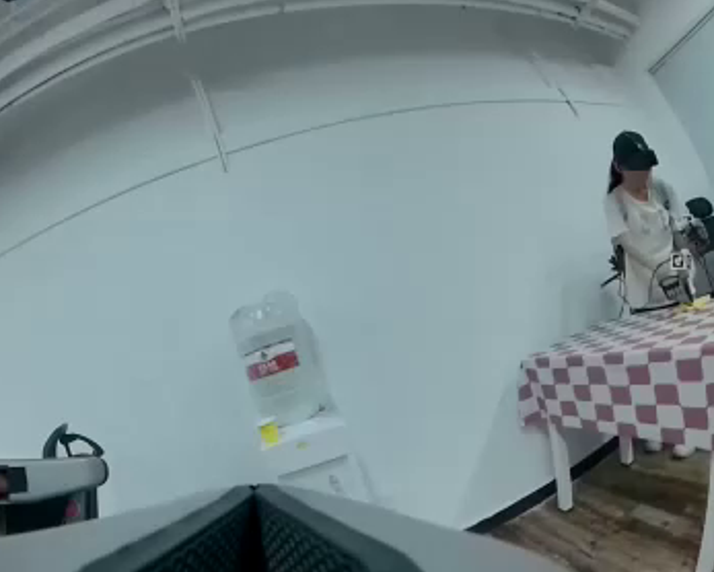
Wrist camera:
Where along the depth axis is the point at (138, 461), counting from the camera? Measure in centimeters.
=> approximately 96.3 cm
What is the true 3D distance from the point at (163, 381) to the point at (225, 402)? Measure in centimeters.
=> approximately 28.8 cm
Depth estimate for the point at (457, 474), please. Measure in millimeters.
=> approximately 1272 mm
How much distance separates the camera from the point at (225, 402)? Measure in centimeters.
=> approximately 112.5 cm
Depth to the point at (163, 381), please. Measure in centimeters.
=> approximately 108.4 cm
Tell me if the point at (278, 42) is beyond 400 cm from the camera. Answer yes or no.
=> no
